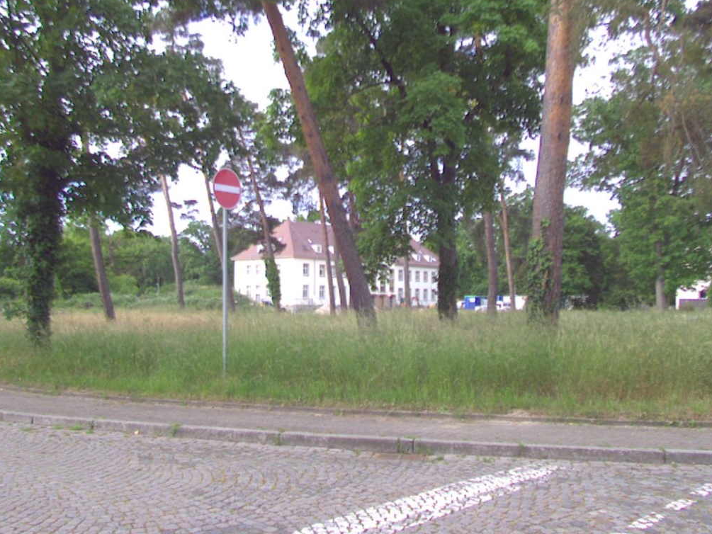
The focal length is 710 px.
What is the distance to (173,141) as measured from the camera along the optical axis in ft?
46.6

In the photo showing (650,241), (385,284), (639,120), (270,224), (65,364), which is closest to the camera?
(65,364)

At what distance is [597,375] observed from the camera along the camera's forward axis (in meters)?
9.38

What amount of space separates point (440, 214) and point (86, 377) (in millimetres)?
13329

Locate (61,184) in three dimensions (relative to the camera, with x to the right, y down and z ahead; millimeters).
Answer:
(-5786, -1576, 13687)

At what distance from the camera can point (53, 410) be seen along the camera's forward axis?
31.0 feet

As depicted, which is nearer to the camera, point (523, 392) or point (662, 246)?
point (523, 392)

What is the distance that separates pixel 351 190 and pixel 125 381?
14.8m

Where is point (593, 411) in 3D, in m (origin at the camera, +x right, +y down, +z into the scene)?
(2.91, 1.73, 8.80)

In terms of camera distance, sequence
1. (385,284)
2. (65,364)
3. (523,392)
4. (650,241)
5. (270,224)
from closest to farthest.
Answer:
(523,392), (65,364), (385,284), (270,224), (650,241)

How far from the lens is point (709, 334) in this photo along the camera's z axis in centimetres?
1176

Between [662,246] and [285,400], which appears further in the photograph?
[662,246]

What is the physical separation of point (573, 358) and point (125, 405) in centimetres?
613

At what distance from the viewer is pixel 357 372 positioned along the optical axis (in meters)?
9.81

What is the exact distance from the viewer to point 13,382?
1136 cm

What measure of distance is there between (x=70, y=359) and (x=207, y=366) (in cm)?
260

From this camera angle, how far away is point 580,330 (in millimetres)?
11760

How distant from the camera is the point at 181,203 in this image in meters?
56.3

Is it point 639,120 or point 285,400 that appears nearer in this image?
point 285,400

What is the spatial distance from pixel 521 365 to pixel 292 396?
10.3 ft

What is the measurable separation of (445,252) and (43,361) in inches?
515

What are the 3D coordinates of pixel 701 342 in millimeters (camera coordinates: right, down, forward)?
(4968, 1060, 10392)

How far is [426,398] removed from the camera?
921 cm
